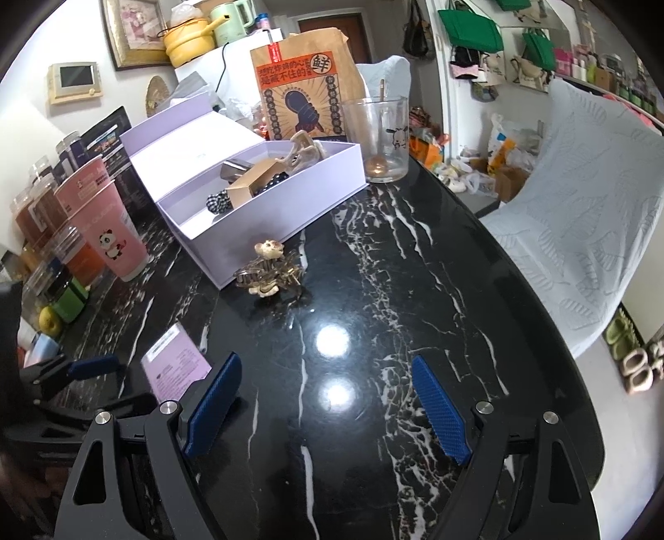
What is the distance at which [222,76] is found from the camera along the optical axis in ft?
2.502

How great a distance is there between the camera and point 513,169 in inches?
49.98

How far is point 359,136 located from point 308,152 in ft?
0.306

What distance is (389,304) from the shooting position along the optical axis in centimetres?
17.7

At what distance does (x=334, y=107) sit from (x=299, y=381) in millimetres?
360

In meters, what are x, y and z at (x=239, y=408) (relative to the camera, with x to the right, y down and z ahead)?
(-0.056, 0.080, 0.143)

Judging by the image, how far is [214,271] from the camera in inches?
8.43

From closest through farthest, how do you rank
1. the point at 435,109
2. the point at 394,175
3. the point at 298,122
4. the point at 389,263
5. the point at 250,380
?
the point at 250,380
the point at 389,263
the point at 394,175
the point at 298,122
the point at 435,109

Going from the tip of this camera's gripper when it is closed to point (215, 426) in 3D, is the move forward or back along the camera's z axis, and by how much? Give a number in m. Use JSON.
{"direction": "back", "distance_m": 0.052}

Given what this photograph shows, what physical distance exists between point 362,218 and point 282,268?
0.111 m

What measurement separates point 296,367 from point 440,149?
2075 millimetres

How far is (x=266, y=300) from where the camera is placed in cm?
20.5

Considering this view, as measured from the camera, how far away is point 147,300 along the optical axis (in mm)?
244

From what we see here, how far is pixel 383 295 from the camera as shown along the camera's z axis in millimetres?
183

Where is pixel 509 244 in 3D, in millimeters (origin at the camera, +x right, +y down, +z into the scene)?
(468, -99, 530)

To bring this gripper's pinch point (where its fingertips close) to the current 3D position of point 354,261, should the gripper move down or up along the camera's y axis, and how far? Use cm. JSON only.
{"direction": "up", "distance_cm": 5.5}

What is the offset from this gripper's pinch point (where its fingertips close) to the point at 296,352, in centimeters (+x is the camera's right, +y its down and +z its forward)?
(-2.1, 1.0, 3.6)

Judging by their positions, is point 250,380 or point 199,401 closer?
point 199,401

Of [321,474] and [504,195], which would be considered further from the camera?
[504,195]

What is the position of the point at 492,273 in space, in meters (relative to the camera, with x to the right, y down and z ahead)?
(0.133, -0.008, 0.174)

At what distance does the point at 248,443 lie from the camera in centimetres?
12.6

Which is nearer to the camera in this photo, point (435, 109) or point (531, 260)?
point (531, 260)

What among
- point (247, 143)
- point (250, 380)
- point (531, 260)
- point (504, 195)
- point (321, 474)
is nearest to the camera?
point (321, 474)

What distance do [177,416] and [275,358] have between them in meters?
0.100

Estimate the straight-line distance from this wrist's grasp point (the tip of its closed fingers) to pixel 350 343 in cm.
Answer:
3.6

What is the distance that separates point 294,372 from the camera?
0.155m

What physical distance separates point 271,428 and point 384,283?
0.423 feet
